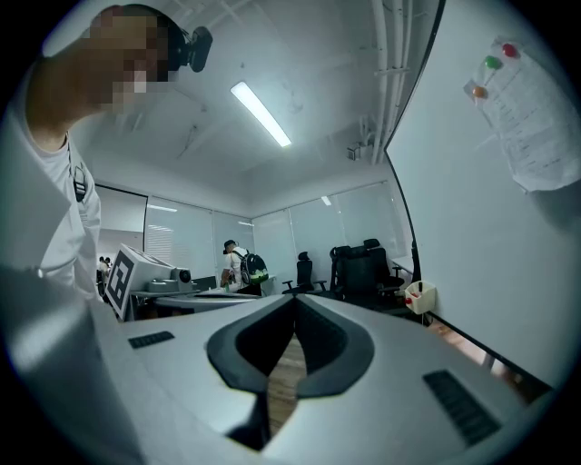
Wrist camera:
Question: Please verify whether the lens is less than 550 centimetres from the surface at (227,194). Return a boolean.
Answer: true

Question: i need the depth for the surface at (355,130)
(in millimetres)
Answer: 2460 millimetres

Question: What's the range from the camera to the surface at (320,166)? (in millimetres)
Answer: 2917 millimetres

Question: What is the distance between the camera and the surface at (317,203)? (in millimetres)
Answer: 2922 millimetres

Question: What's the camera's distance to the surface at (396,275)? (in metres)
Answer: 2.010 metres

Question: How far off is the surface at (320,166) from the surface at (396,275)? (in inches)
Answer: 105.9 inches

